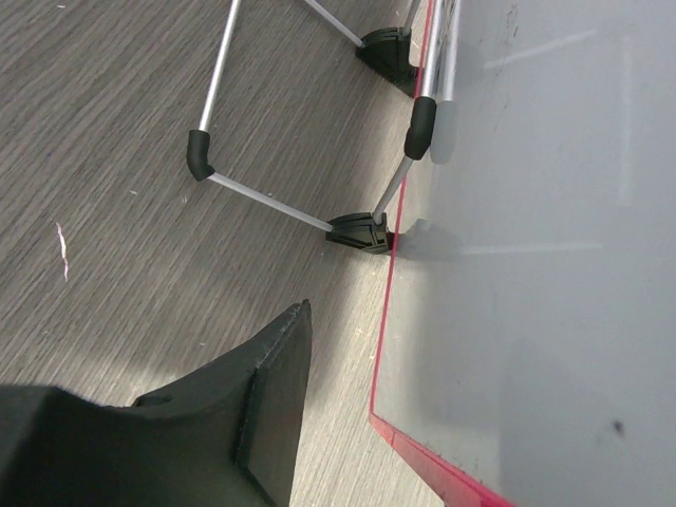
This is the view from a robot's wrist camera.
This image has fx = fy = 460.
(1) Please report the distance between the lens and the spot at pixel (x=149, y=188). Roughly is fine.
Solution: About 24 centimeters.
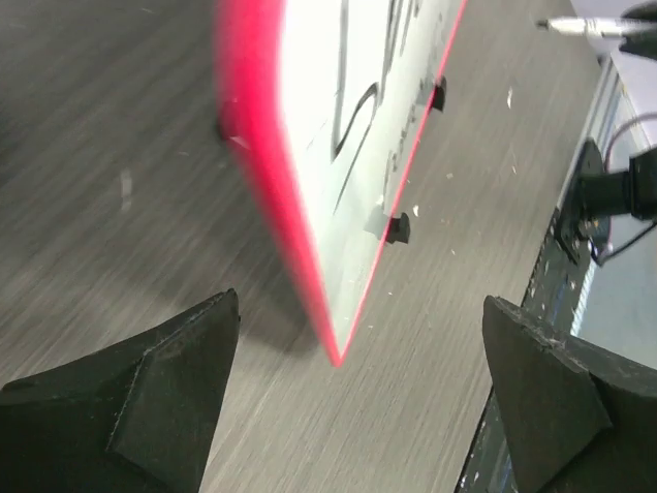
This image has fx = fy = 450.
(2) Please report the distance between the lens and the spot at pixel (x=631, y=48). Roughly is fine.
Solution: About 25 centimeters.
